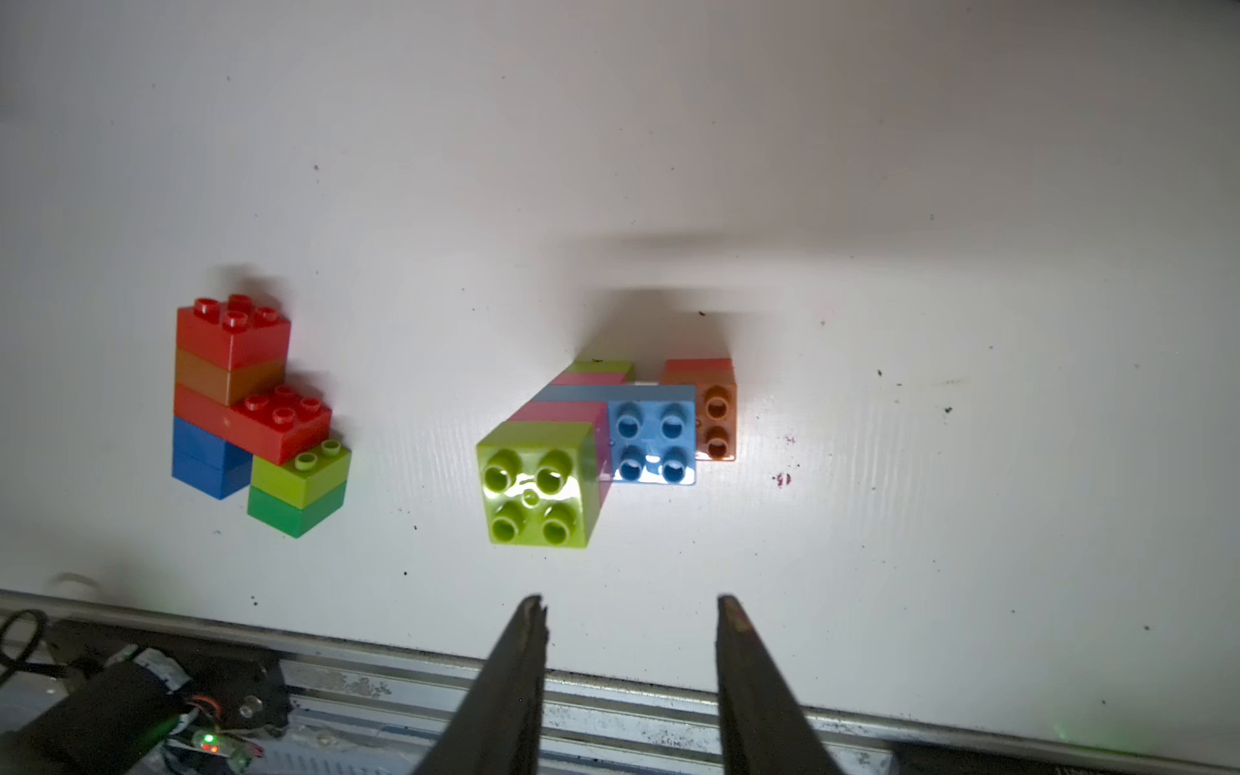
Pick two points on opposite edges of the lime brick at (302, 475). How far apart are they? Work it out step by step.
True span ≈ 2.6 cm
Endpoints: (297, 455), (310, 505)
Span in pixels = √((310 - 297)² + (505 - 455)²) = 52 px
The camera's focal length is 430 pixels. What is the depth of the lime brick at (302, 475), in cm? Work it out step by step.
Depth = focal length · true span / span in pixels = 430 · 2.6 / 52 = 21.5 cm
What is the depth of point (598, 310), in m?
0.209
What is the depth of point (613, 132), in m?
0.189
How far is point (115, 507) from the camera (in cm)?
28.5
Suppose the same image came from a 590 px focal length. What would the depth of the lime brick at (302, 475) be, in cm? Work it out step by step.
Depth = focal length · true span / span in pixels = 590 · 2.6 / 52 = 29.5 cm
